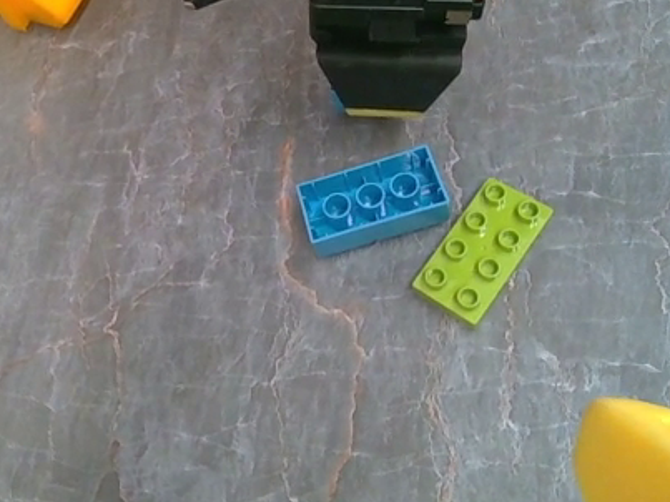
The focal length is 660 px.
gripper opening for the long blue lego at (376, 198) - 3.6 centimetres
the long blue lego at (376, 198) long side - 6.5 centimetres
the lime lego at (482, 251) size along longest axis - 6.4 centimetres
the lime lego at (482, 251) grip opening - 3.2 centimetres
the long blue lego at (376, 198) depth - 30.7 centimetres
